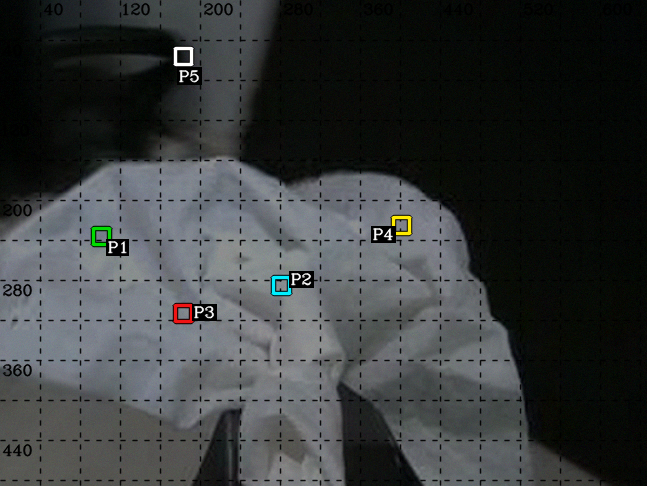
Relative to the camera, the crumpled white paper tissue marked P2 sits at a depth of 0.114 meters.
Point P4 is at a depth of 0.135 meters.
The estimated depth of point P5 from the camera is 1.091 meters.
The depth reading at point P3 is 0.111 meters.
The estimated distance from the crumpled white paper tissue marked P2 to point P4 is 0.028 meters.
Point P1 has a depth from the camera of 0.122 meters.
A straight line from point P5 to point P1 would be 1.006 meters long.
